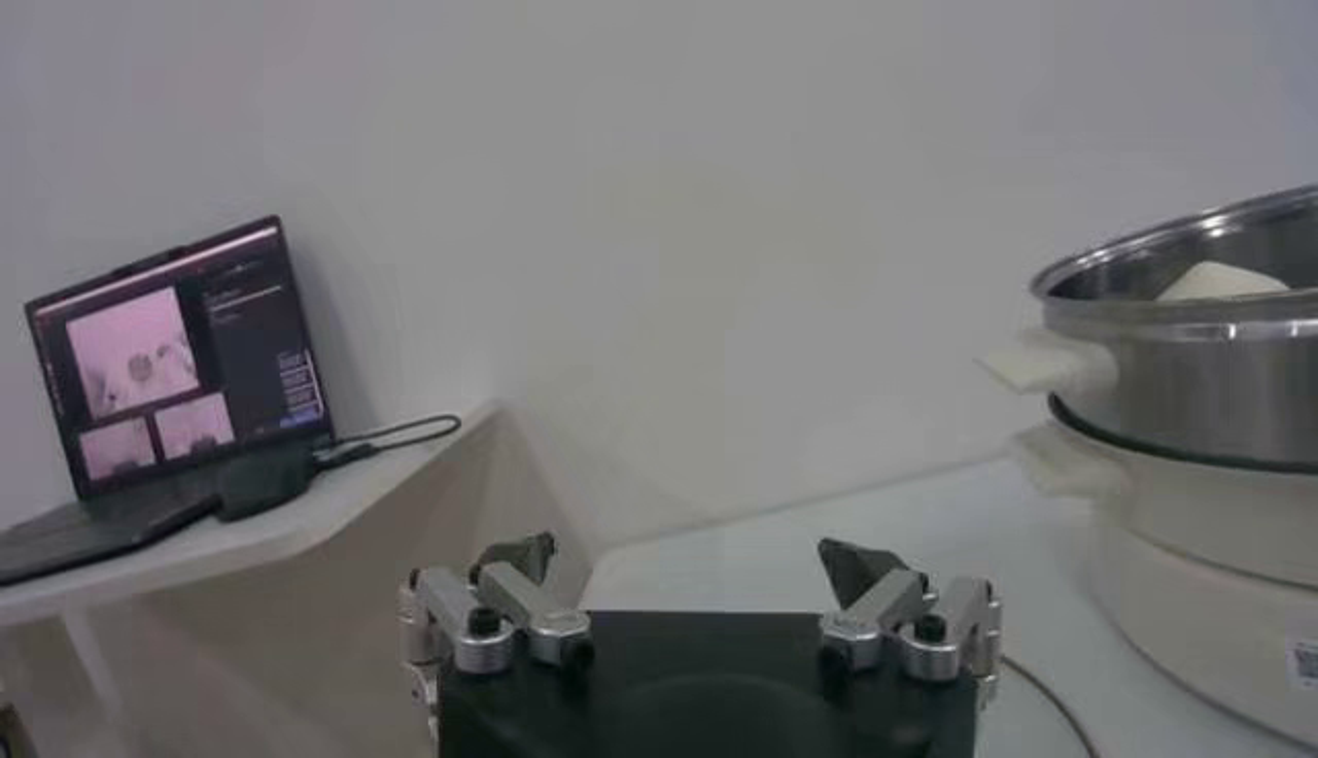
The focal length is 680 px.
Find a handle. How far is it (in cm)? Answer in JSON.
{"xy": [1051, 361], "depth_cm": 34.8}
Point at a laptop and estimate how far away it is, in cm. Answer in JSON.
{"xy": [171, 340], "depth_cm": 76.8}
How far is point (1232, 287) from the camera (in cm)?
39.2
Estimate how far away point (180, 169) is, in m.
0.764
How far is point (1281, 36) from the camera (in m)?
0.592
